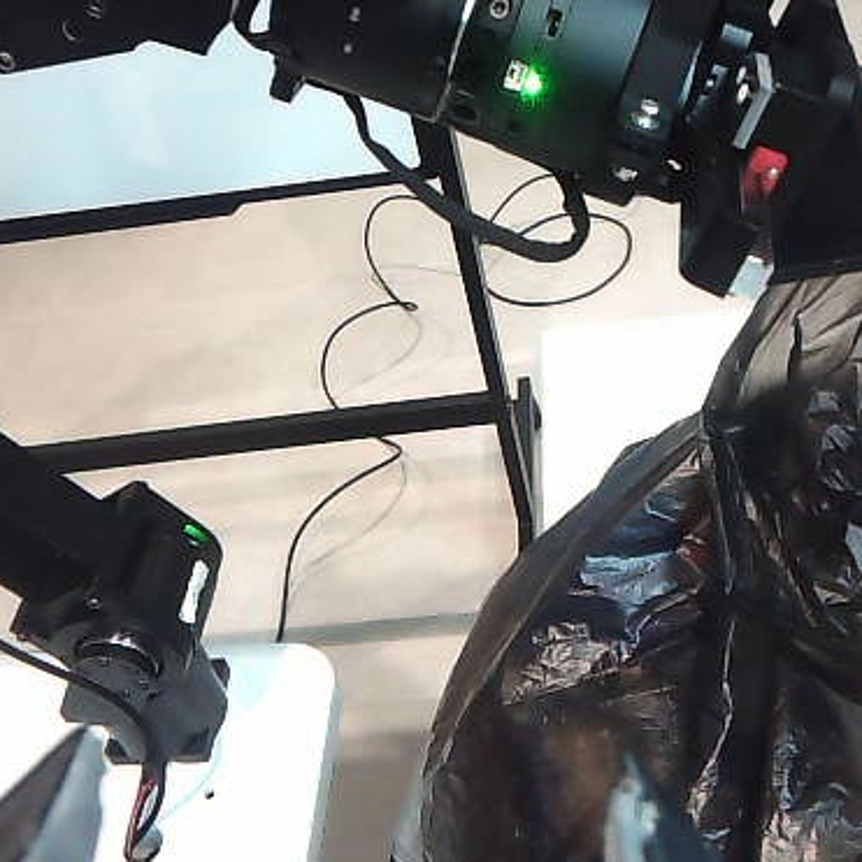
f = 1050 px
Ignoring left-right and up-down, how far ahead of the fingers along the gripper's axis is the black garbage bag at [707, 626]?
Roughly 18.2 cm ahead of the tips.
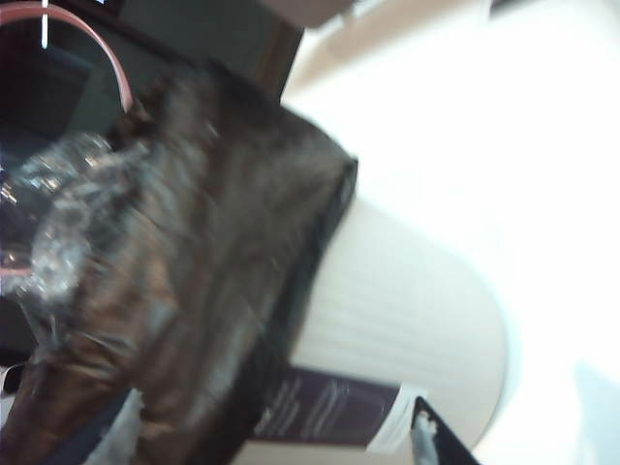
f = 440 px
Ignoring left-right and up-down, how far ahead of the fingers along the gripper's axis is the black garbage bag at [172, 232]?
Roughly 6.4 cm ahead of the tips.
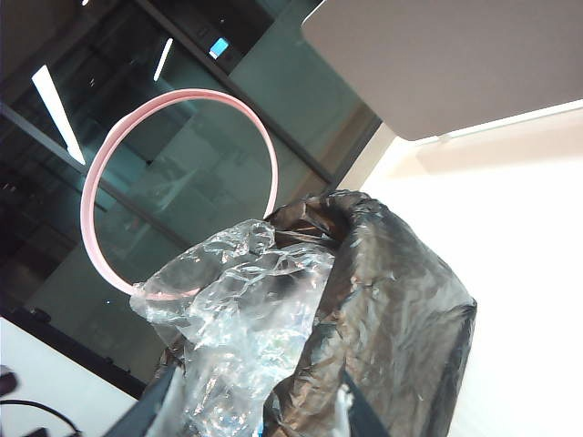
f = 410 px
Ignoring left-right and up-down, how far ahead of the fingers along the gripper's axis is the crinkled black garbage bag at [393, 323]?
Roughly 8.5 cm ahead of the tips.
